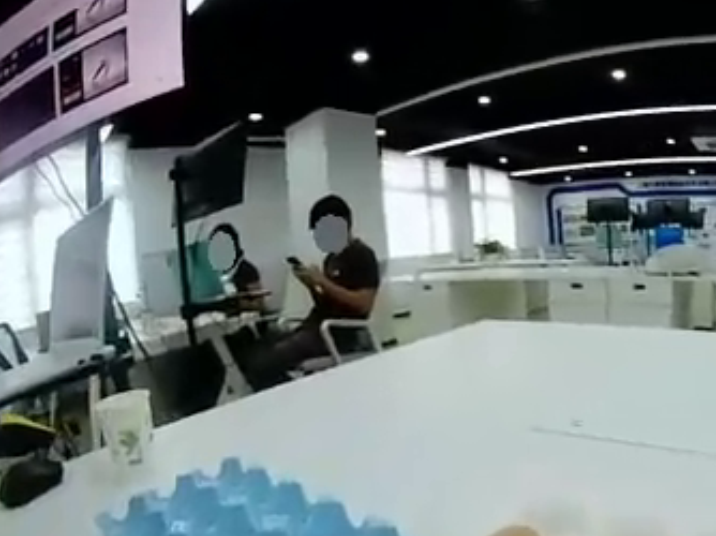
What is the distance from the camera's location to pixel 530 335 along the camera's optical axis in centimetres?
88.8

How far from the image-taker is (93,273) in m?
0.676

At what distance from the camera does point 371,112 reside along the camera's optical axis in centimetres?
496.7

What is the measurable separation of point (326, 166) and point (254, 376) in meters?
2.796

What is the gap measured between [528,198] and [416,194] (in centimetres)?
166.2

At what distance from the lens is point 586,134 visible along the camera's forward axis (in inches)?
218.28

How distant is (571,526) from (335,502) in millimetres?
152

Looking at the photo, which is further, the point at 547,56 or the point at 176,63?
the point at 547,56

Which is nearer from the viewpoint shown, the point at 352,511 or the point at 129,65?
the point at 352,511

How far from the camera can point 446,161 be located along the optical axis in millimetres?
6692

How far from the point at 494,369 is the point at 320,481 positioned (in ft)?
1.254

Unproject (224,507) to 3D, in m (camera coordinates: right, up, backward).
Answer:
(-0.099, -0.156, -0.272)

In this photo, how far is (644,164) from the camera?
217.57 inches

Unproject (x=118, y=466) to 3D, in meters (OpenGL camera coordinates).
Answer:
(-0.305, -0.215, -0.462)

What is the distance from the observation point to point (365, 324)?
7.414 feet

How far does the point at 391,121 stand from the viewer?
18.596ft
